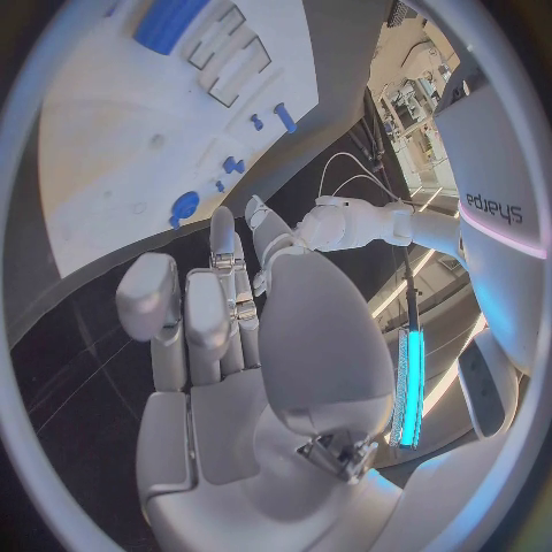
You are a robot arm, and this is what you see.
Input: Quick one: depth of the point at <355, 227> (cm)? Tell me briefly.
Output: I'd estimate 33.6 cm.
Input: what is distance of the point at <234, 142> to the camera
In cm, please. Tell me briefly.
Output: I'd estimate 22.4 cm.
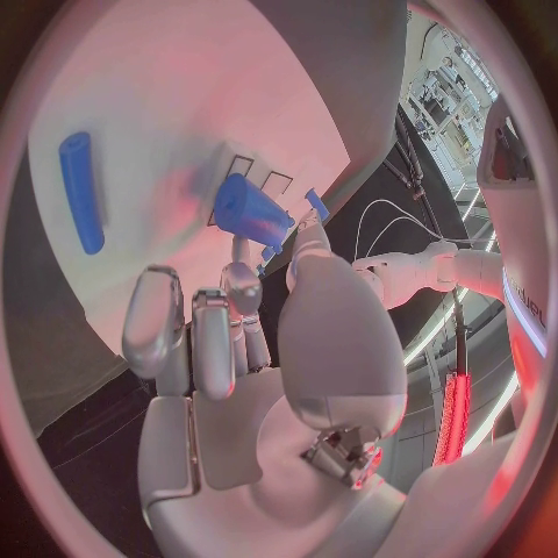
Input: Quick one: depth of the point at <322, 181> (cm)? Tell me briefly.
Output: I'd estimate 25.1 cm.
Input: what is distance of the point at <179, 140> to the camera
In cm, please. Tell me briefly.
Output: I'd estimate 6.3 cm.
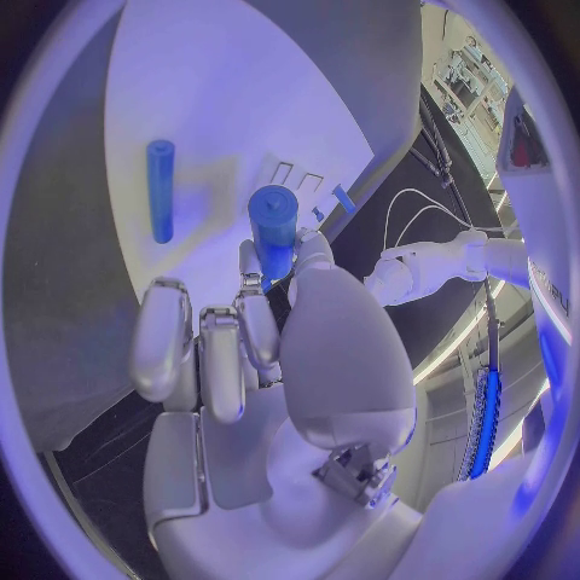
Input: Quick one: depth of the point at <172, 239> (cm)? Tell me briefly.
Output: I'd estimate 10.6 cm.
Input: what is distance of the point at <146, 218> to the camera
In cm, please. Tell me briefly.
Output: I'd estimate 7.6 cm.
